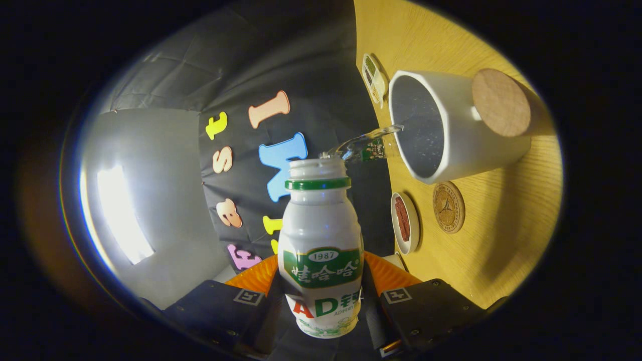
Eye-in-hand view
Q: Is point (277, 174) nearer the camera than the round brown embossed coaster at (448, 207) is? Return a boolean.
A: false
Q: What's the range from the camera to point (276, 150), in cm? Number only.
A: 85.9
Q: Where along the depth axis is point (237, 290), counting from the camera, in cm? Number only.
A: 6.1
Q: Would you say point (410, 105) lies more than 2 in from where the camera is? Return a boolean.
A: true
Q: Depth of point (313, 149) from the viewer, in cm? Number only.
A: 80.0
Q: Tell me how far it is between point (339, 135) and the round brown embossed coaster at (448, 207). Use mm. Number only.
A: 670
